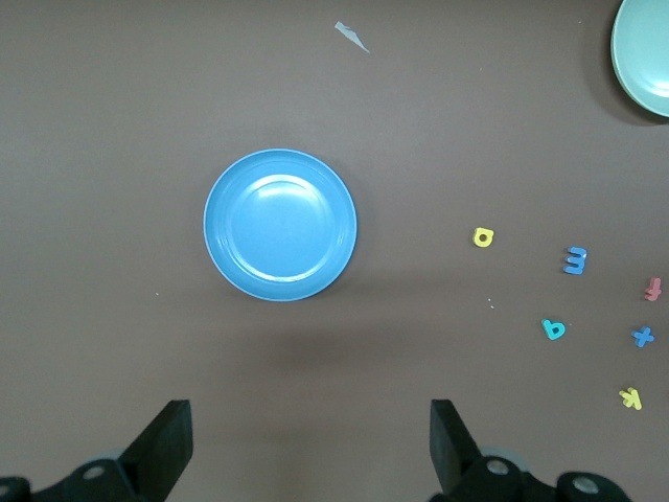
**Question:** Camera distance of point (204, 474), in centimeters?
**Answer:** 59.5 centimeters

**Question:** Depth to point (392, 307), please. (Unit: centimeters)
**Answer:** 56.5 centimeters

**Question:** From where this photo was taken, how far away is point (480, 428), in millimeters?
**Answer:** 592 millimeters

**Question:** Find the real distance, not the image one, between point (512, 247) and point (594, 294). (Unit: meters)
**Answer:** 0.138 meters

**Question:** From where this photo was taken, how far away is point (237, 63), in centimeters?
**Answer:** 51.6 centimeters

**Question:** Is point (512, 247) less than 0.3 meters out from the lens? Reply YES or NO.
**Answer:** NO

